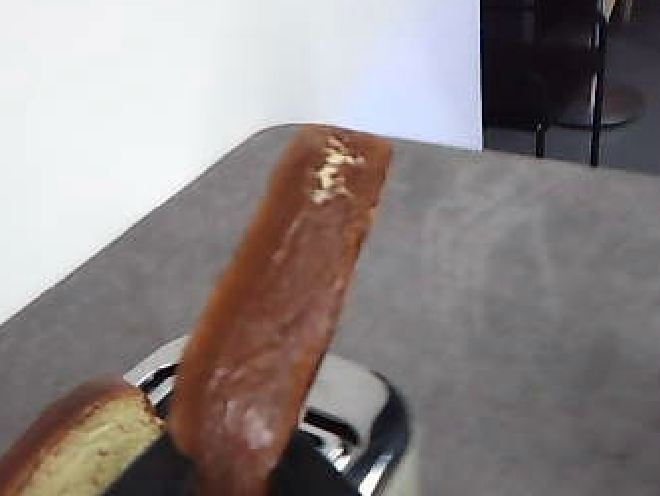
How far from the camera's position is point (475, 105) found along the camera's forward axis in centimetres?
173.3

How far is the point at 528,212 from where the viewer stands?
2.945 ft

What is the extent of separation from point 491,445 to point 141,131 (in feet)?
1.68

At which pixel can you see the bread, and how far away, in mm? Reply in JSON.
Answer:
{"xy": [273, 360], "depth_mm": 110}

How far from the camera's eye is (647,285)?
78.1cm

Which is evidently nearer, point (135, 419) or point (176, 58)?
point (135, 419)

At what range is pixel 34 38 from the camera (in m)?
0.79

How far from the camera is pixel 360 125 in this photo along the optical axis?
136.4 cm

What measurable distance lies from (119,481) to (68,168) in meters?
0.81

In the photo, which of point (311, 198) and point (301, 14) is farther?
point (301, 14)

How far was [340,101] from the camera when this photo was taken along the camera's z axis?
1303 mm

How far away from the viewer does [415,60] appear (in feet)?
4.84

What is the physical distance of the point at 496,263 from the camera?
831mm

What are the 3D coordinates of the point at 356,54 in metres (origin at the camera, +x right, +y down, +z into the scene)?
(0.037, -0.279, 1.305)

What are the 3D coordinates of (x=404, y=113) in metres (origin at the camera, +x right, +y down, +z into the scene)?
(0.119, -0.218, 1.481)

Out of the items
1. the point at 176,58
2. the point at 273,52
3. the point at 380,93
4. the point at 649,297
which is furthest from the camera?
the point at 380,93

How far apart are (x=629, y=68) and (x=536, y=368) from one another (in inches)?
105.77

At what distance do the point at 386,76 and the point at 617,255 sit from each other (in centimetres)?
65.9
